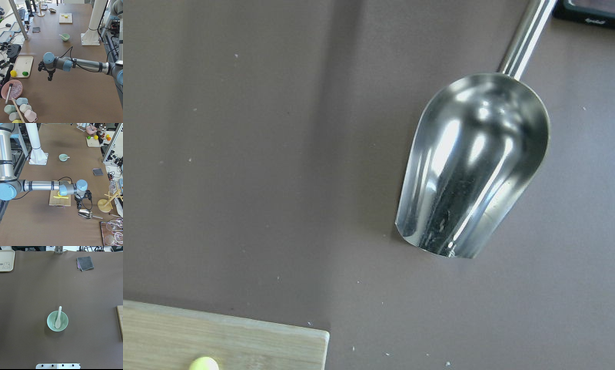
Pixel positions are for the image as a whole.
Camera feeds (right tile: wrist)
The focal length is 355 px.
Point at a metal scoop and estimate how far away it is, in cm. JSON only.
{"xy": [472, 165], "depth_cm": 27.8}
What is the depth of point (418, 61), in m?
0.304
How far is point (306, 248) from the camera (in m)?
0.301
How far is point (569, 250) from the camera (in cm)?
30.4
